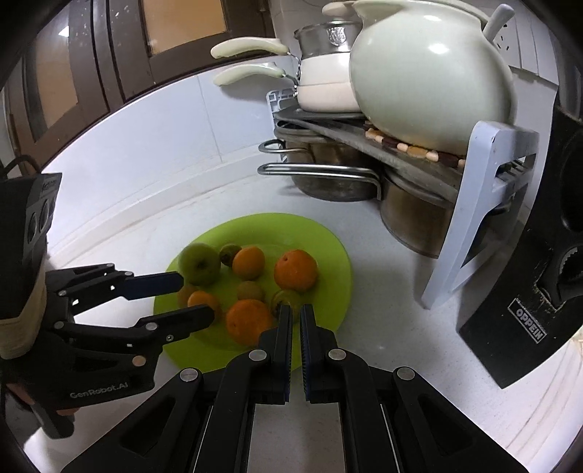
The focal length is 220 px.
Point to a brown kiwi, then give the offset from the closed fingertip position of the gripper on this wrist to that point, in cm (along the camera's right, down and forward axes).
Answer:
(249, 291), offset (-4.2, 0.1, 6.9)

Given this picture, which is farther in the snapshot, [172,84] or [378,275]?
[172,84]

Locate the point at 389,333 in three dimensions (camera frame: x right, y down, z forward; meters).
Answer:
(0.084, 0.074, 0.178)

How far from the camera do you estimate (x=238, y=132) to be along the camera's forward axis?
402 mm

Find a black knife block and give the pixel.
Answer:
(524, 309)

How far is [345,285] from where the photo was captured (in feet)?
0.66

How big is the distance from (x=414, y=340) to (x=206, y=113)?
1.575 feet

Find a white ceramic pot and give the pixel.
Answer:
[429,73]

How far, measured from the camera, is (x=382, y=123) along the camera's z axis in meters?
0.15

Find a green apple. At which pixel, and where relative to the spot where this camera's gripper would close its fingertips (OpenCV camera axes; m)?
[198, 263], offset (-0.102, -0.022, 0.091)

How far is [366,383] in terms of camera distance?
0.200ft

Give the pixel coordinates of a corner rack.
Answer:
(473, 203)

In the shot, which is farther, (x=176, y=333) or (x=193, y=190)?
(x=193, y=190)

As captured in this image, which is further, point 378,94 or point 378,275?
point 378,275

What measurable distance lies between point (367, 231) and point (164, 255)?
30.0 cm

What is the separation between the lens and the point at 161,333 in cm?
10.5

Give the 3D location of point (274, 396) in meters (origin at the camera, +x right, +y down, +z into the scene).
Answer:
(-0.007, 0.050, 0.065)

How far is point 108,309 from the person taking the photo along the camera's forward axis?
0.796 feet

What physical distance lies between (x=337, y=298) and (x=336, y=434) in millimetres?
118

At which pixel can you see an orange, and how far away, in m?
(247, 322), 0.167 m

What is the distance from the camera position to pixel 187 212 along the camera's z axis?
395 millimetres

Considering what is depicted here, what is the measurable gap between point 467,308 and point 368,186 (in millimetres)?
216

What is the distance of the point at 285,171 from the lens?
0.939 ft
